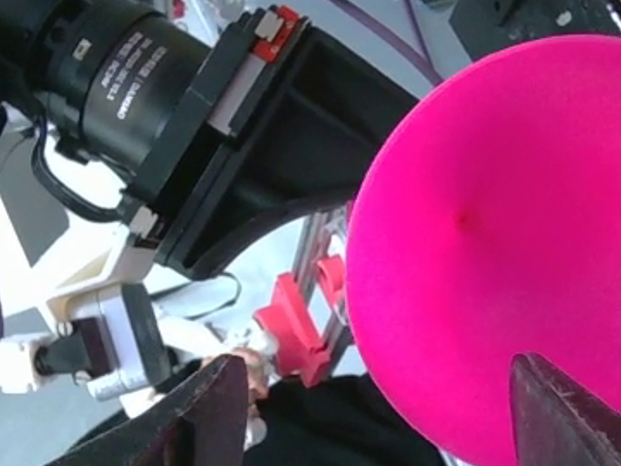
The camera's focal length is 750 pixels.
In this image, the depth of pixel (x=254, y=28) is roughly 10.2 inches.
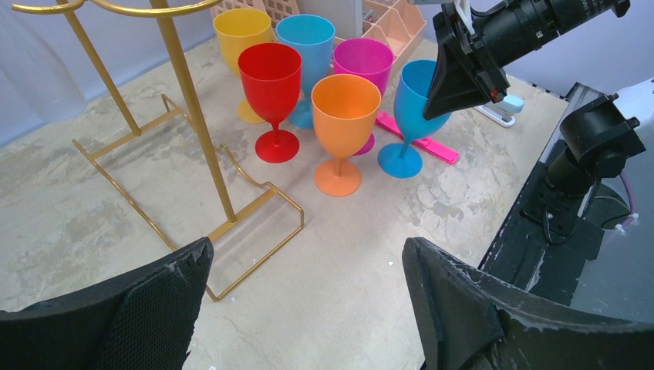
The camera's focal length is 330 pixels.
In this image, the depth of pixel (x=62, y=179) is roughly 20.0 inches.
